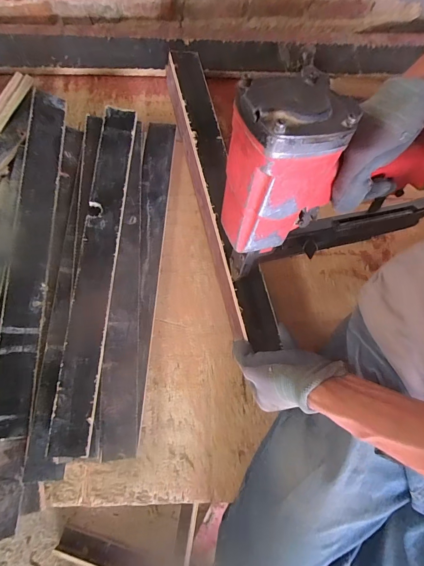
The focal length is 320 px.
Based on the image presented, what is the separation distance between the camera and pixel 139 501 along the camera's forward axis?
428mm

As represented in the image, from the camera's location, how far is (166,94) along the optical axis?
58.5 centimetres

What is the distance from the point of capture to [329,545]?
1.190 feet

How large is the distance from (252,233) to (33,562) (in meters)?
1.23

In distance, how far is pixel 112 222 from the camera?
46.4 cm

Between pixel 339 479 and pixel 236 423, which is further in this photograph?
pixel 236 423

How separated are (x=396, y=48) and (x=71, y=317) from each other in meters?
0.75

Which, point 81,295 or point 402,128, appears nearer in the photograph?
point 402,128

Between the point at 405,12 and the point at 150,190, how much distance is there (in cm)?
63.2

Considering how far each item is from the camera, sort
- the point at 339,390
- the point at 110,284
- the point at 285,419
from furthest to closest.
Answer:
the point at 110,284 → the point at 285,419 → the point at 339,390

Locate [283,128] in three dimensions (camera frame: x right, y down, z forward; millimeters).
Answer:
(47, -101, 210)

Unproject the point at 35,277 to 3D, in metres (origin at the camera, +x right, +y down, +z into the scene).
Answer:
(-0.247, -0.008, 0.448)

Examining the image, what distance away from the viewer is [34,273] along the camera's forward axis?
44.9cm

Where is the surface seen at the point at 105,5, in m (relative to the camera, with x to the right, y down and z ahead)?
(-0.201, -0.525, 0.607)

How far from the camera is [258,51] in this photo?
1.935 feet

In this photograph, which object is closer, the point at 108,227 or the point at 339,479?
the point at 339,479

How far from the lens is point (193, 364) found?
1.536ft

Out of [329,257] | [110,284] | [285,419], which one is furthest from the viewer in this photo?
[329,257]

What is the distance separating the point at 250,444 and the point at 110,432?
0.629 feet

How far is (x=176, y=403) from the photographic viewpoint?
457mm

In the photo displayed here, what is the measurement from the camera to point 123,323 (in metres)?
0.45

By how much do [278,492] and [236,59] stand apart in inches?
26.84

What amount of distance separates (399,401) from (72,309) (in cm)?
38.6
